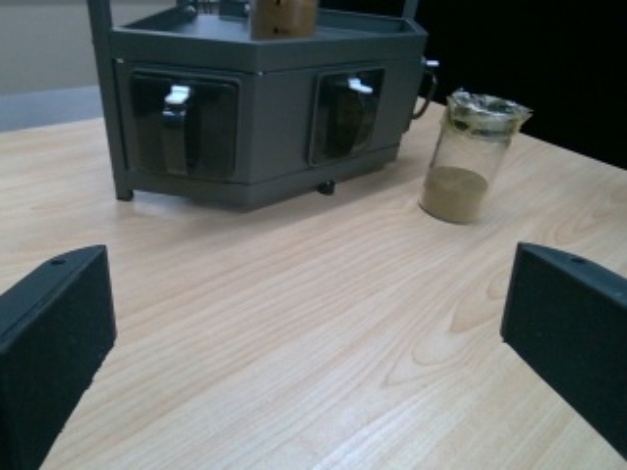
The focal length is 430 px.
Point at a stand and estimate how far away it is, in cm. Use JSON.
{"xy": [267, 108], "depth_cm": 41.6}
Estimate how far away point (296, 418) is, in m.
0.271
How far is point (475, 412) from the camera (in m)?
0.285
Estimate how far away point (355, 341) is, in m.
0.330
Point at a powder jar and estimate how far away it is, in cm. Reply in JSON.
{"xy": [473, 153], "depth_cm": 46.5}
